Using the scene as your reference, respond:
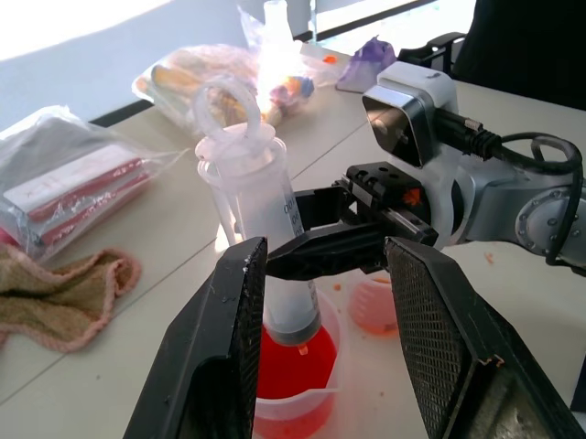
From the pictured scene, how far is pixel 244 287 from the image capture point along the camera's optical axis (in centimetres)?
7.2

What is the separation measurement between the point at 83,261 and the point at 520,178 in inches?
17.68

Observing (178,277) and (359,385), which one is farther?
(178,277)

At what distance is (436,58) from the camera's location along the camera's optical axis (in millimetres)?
1199

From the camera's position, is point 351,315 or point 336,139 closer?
point 351,315

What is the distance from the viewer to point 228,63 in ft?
2.114

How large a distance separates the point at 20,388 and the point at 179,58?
583 millimetres

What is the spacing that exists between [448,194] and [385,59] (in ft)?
1.964

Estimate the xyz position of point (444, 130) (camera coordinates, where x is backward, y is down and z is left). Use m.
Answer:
(-0.172, -0.043, -0.074)

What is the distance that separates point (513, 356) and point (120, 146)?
1.841ft

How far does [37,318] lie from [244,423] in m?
0.406

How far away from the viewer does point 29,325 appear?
1.235 feet

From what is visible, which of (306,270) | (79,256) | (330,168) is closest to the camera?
(306,270)

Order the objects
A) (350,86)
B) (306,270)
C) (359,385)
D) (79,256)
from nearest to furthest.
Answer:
(306,270) < (359,385) < (79,256) < (350,86)

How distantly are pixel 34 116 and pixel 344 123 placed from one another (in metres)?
0.528

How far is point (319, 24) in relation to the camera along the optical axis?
116.7 centimetres

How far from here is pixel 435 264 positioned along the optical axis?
0.076m

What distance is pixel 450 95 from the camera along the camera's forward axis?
172 mm

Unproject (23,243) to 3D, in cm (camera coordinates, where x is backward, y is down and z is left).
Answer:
(-41.8, 2.7, 31.0)

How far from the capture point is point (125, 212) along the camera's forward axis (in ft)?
1.663

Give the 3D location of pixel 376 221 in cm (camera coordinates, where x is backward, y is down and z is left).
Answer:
(-19.5, 0.1, -4.7)

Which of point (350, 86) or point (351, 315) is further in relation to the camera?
point (350, 86)

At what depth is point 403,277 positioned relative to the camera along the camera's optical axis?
0.297ft
